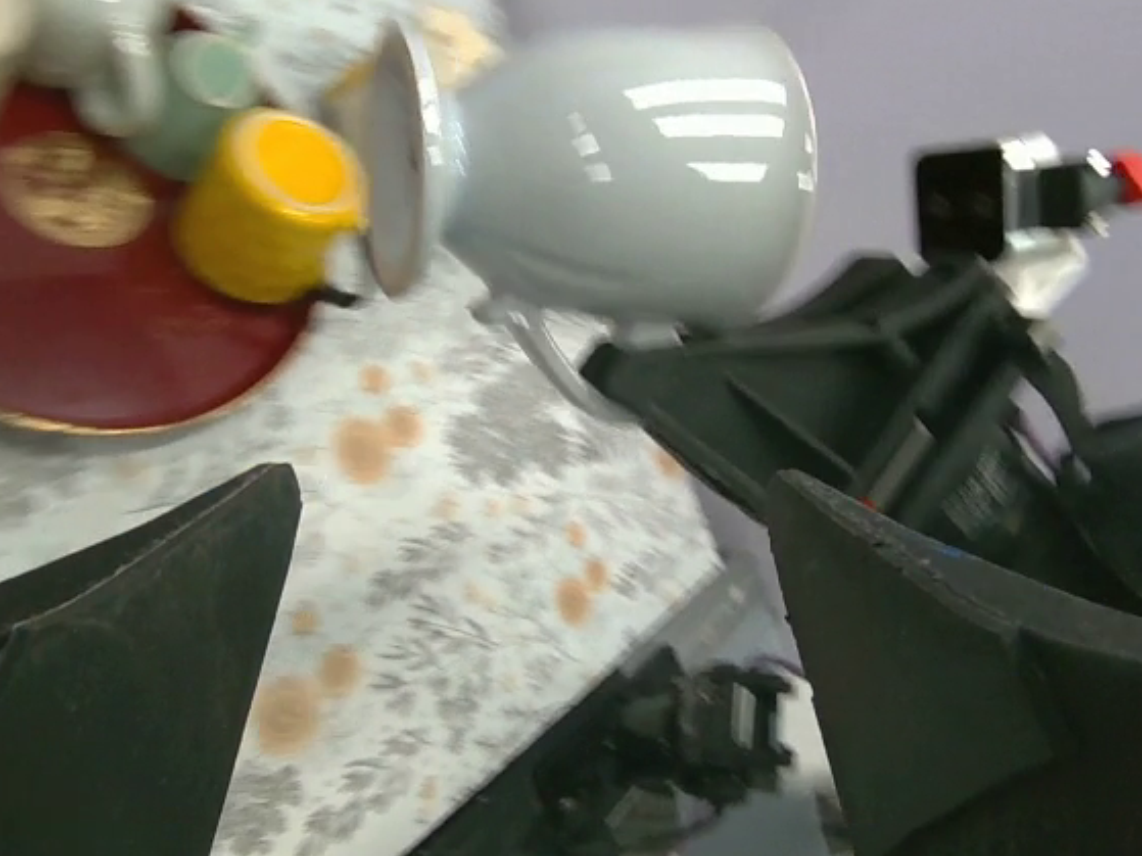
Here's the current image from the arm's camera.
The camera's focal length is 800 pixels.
Tell me which is smaller in real life, the handle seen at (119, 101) or the yellow cup.
the handle
With the red tray seen at (29, 329) as the fixed target, is the handle moved down or up in the image?
down
If the robot picked up the red tray seen at (29, 329), would it need to carry it left or right to reach the mug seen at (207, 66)?
right
